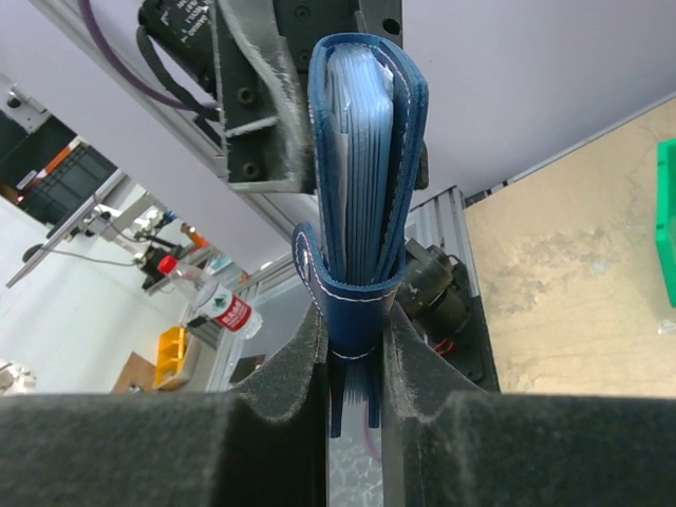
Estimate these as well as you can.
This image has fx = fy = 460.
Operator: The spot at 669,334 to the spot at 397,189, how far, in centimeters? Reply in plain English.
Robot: Going straight from the spot at 669,334 to the spot at 397,189 covers 46.4 cm.
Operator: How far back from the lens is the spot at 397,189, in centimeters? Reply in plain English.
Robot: In camera coordinates, the spot at 397,189 has a depth of 8.8 cm.
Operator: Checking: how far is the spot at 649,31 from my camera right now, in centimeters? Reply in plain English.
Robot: In camera coordinates, the spot at 649,31 has a depth of 61.2 cm.
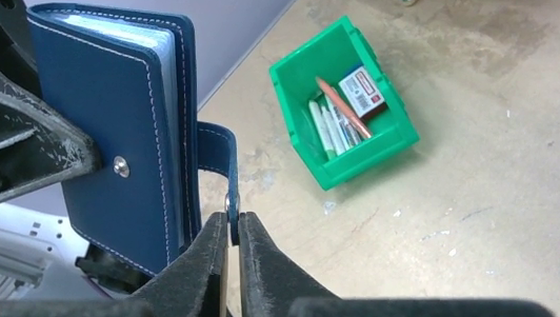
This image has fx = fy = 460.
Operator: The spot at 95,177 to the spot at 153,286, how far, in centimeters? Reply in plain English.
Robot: Going straight from the spot at 95,177 to the spot at 153,286 covers 11.6 cm.
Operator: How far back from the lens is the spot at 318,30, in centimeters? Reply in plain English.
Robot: In camera coordinates, the spot at 318,30 has a depth of 71.5 cm.
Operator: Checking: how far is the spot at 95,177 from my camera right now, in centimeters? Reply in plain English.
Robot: In camera coordinates, the spot at 95,177 has a depth of 18.5 cm.
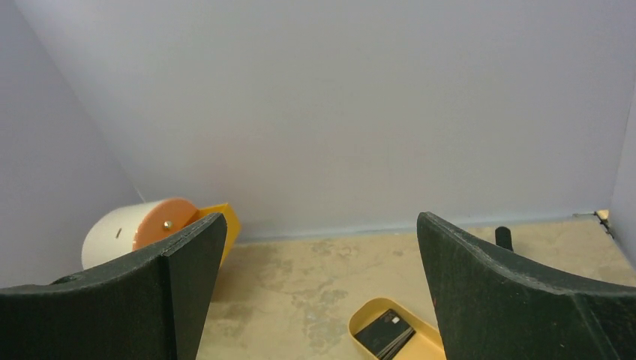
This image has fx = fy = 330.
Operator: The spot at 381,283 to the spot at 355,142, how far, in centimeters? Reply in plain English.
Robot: Going straight from the spot at 381,283 to the spot at 355,142 covers 31.0 cm.
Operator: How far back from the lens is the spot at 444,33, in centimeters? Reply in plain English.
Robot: In camera coordinates, the spot at 444,33 has a depth of 58.0 cm.
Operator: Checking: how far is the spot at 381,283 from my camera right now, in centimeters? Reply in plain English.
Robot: In camera coordinates, the spot at 381,283 has a depth of 68.0 cm.
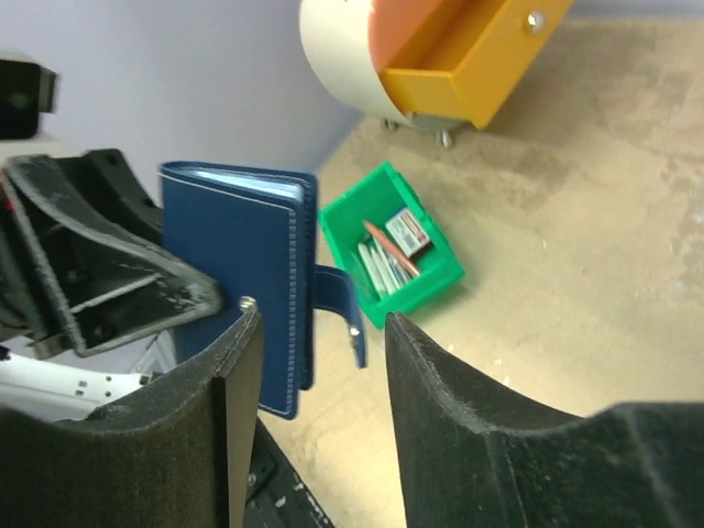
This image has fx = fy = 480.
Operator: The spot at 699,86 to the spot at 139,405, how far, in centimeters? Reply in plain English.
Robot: Going straight from the spot at 699,86 to the spot at 139,405 covers 64.1 cm.
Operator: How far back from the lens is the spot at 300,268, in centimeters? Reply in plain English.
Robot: In camera coordinates, the spot at 300,268 has a depth of 18.4 cm.
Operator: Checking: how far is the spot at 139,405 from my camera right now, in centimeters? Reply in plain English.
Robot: In camera coordinates, the spot at 139,405 has a depth of 7.5 cm.
